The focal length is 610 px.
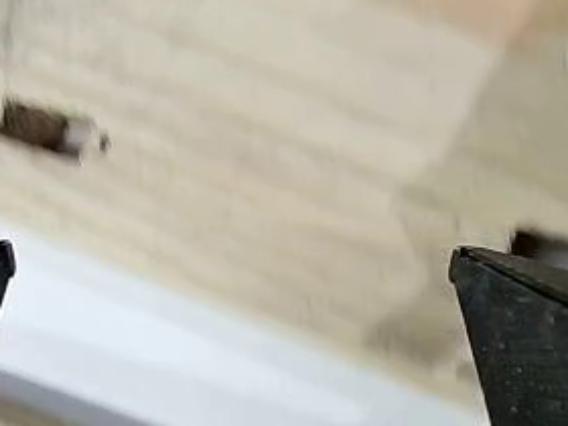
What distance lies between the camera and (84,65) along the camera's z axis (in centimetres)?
17.3

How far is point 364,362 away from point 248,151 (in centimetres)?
5.6

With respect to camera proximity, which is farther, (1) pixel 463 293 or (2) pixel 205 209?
(2) pixel 205 209

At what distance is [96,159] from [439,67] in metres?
0.090

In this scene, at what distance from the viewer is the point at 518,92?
13.2 centimetres

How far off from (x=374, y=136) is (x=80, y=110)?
84 millimetres

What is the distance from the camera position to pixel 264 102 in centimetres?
15.1

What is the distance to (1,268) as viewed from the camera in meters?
0.094

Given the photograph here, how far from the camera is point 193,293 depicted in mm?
144

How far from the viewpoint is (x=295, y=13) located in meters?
0.155

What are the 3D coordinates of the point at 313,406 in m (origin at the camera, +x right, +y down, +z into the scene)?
(0.007, 0.047, 0.150)

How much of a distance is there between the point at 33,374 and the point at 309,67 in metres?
0.118

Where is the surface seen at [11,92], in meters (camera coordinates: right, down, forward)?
(-0.082, -0.036, 0.180)

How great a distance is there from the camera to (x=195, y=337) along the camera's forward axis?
164mm

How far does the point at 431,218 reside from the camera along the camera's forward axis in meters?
0.130

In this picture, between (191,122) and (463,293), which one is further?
(191,122)

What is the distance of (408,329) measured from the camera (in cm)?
12.5

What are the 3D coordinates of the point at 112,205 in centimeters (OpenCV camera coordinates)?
(-4.5, -0.2, 15.7)

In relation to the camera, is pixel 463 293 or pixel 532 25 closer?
pixel 463 293

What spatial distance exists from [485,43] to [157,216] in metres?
0.086
